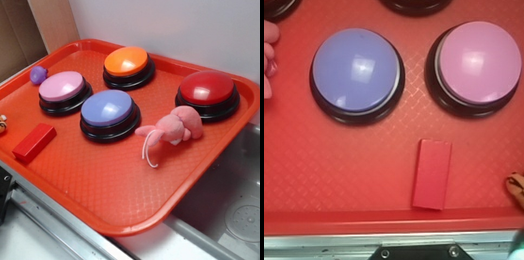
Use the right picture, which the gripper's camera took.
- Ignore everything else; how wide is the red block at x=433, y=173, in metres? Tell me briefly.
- Probably around 0.03 meters.
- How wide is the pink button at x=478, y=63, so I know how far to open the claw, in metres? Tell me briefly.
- 0.07 meters wide.
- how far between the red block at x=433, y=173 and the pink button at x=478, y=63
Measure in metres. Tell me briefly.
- Straight line: 0.10 meters.
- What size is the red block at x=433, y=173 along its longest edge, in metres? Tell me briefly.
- I make the red block at x=433, y=173 about 0.06 meters.
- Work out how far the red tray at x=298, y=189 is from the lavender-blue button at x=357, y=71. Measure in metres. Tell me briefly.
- Around 0.12 meters.
